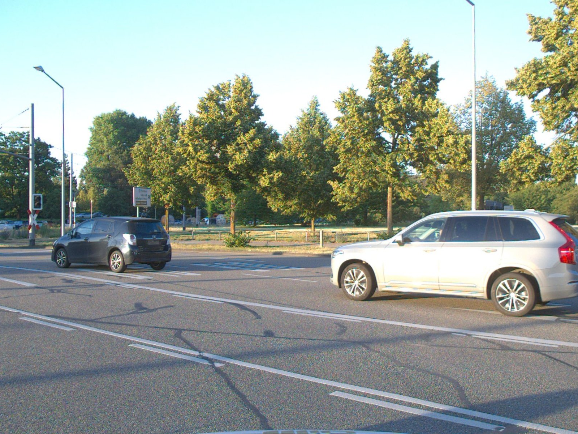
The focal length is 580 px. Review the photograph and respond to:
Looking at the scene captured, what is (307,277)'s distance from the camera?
16.3 metres

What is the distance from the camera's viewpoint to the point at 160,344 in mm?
7311

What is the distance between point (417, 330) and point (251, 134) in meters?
24.5

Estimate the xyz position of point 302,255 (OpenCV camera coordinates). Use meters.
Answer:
(0.61, 1.70, 26.74)

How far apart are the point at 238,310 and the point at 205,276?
654 cm

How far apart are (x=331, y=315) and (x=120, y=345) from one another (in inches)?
149

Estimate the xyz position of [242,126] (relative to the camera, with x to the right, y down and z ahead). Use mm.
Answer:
(-2634, -4871, 32869)

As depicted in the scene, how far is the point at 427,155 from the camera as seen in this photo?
26.2 meters

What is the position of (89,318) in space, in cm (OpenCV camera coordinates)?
(-313, 151, 909)

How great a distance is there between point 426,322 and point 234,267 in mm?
11488

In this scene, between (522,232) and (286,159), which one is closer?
(522,232)

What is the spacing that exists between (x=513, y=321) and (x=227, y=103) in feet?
83.2

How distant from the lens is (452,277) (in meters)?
10.6

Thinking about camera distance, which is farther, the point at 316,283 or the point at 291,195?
the point at 291,195

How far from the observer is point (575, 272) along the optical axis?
9501 mm

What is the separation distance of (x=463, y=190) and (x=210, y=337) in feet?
87.2

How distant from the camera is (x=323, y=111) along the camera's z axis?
4117cm

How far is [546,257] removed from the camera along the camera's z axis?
9.73 meters

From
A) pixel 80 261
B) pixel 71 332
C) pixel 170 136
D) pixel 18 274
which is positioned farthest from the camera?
pixel 170 136

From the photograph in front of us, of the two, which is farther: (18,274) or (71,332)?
(18,274)

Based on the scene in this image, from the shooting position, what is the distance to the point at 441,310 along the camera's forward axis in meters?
10.5

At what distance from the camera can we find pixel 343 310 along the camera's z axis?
10.2 meters

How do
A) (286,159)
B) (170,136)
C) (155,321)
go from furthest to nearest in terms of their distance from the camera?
(170,136)
(286,159)
(155,321)
